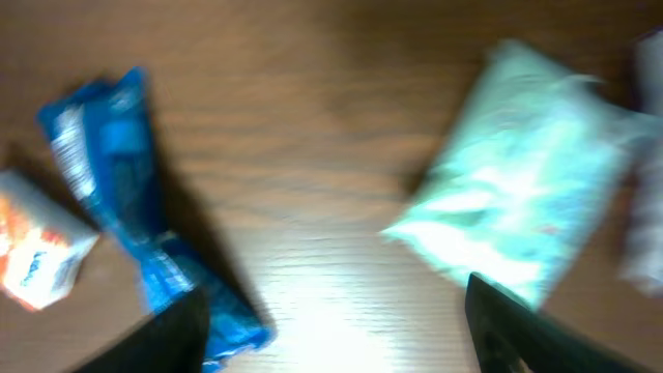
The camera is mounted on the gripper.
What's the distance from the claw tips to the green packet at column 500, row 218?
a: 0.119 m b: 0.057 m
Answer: a: 0.119 m
